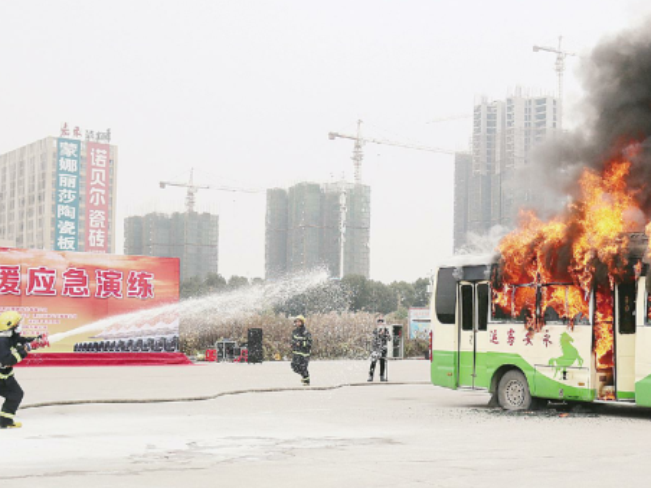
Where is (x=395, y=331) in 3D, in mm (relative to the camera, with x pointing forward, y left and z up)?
(36110, -2713, -3409)

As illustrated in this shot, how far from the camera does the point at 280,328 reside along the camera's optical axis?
38.4 metres

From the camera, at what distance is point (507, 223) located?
1575 centimetres

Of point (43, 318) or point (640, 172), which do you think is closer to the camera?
point (640, 172)

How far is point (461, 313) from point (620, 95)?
15.4ft

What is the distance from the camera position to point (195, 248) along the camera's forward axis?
76395mm

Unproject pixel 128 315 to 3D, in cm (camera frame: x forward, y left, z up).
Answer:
(3298, 687, -252)

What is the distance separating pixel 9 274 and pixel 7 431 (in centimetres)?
1984

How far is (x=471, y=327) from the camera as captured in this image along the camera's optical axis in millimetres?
15848

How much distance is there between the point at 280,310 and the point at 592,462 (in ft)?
121

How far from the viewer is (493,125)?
134 feet

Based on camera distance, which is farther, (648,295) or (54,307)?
(54,307)

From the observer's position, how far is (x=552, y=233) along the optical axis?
14657 millimetres

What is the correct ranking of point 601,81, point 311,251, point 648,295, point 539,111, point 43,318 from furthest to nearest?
point 311,251
point 539,111
point 43,318
point 601,81
point 648,295

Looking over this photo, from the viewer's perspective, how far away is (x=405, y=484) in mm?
7853

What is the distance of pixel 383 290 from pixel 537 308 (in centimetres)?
5137

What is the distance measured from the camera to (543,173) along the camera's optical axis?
1689cm

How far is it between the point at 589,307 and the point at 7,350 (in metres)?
8.40

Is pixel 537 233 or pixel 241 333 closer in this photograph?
pixel 537 233

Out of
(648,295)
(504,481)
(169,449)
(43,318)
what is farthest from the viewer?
(43,318)

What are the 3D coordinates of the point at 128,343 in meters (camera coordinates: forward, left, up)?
(32.98, 6.87, -3.48)

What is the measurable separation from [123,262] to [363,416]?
20379 millimetres

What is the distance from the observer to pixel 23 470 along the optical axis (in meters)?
8.65
